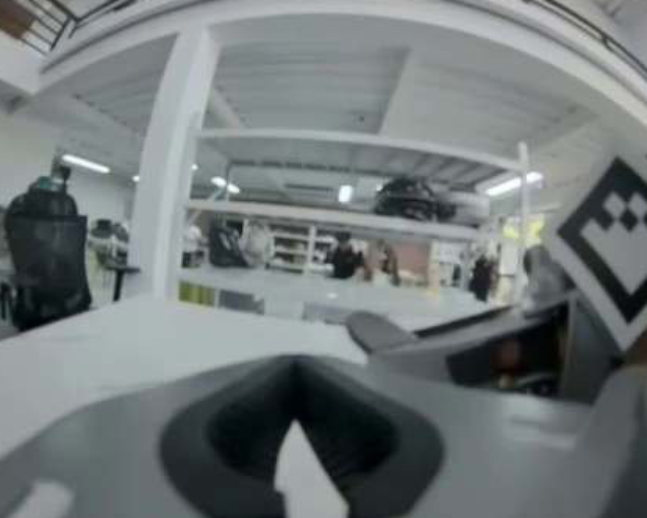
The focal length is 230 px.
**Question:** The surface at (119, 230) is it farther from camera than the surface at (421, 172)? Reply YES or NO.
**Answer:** YES.

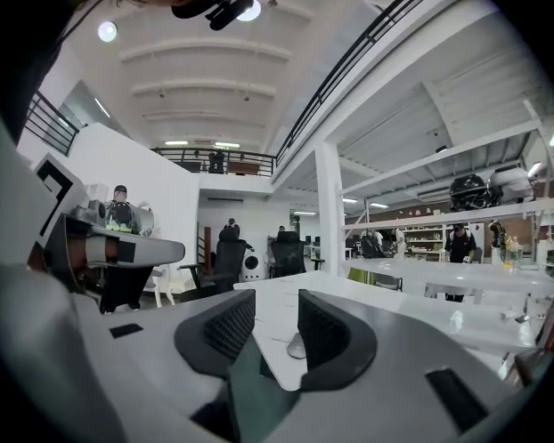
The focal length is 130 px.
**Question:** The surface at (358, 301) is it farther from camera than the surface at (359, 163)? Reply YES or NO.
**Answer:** NO.

